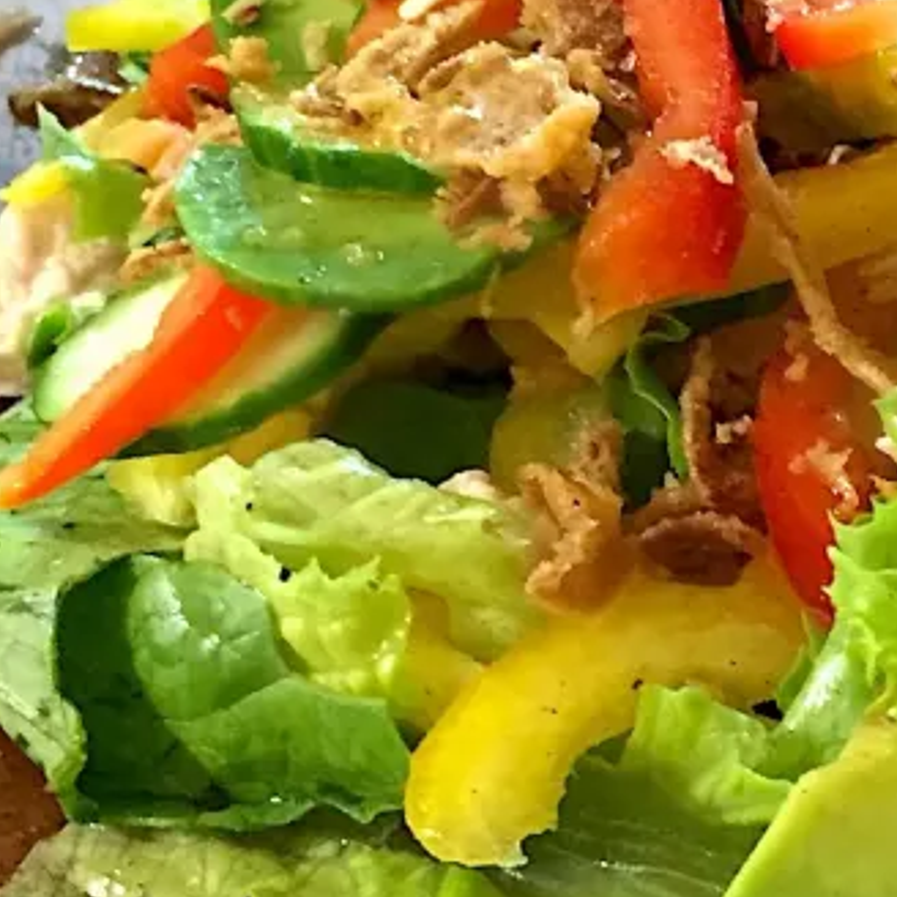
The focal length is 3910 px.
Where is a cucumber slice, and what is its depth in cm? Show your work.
Position in the image: (335, 239)
Opposite edges: (179, 209), (510, 269)
Apparent span = √((510 − 179)² + (269 − 209)²) = 336 px
Real span ≈ 3.8 cm
Distance from the camera = focal length × real span ÷ apparent span = 3910 × 3.8 ÷ 336 = 44.2 cm
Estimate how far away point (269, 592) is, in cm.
43.5
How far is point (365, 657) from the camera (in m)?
0.431
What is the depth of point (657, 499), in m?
0.441
